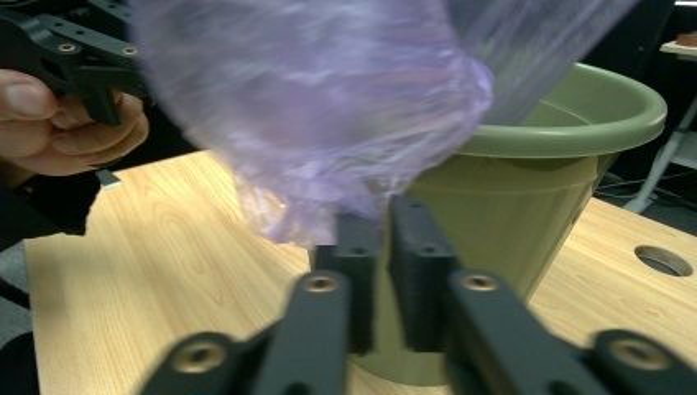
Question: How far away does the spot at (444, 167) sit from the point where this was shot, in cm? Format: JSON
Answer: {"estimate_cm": 14.3}

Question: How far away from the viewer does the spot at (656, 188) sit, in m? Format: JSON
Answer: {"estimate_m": 1.725}

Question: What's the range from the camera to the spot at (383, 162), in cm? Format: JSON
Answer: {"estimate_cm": 10.6}

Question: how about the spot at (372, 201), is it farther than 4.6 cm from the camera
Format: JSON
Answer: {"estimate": true}

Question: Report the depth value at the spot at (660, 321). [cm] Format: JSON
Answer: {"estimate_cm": 30.8}

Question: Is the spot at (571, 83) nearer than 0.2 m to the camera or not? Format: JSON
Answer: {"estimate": false}

